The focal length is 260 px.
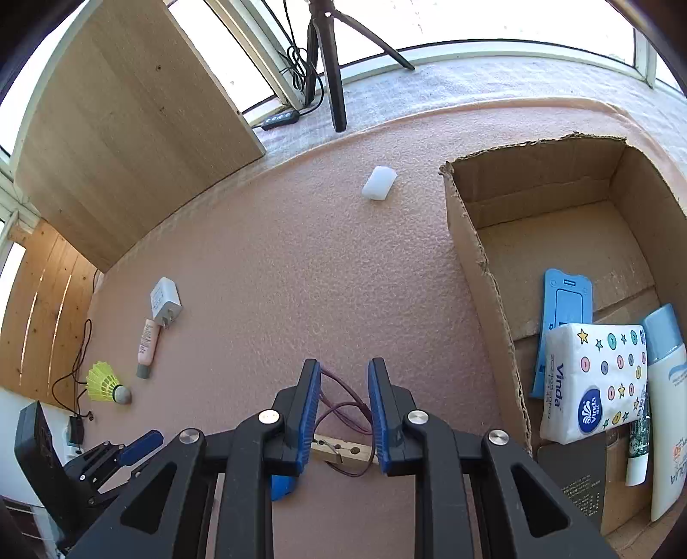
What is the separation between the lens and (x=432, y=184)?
194 millimetres

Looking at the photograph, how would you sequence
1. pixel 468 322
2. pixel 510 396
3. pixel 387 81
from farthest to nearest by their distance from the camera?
pixel 387 81 > pixel 468 322 > pixel 510 396

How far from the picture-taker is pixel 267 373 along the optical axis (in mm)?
187

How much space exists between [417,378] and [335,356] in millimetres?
56

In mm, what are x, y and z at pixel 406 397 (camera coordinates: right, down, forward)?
(23, 37, 92)

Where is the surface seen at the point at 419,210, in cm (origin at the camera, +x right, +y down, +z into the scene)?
(5.7, -6.7, 18.9)

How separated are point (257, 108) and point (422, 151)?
0.343 meters

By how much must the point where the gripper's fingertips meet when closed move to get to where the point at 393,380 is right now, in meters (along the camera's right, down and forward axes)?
(0.029, 0.013, 0.024)

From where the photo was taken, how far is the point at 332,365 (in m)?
0.171

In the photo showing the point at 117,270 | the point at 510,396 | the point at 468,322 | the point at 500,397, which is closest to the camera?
the point at 510,396

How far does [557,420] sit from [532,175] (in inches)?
5.37

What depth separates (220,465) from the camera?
0.201 feet

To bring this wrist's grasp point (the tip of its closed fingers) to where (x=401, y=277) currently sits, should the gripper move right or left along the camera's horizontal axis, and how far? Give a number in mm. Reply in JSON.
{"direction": "right", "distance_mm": 37}

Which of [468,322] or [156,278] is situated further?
[156,278]

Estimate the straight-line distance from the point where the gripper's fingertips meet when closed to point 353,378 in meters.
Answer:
0.037

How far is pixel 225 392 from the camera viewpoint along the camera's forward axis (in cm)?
19.6

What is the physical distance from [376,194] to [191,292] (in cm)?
22.0

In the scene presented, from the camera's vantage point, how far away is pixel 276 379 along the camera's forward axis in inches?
7.19

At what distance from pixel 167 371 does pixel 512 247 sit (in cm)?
33.6

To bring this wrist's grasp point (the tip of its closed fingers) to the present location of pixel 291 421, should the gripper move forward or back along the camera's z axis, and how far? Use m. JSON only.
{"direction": "back", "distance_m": 0.052}

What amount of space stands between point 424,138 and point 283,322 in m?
0.215

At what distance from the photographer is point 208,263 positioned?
0.266 m

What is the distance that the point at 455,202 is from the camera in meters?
0.108

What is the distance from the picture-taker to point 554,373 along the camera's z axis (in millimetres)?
89

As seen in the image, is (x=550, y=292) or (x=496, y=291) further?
(x=550, y=292)

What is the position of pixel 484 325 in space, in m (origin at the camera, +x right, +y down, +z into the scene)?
(0.075, 0.015, 0.129)

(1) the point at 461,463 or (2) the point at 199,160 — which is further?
(2) the point at 199,160
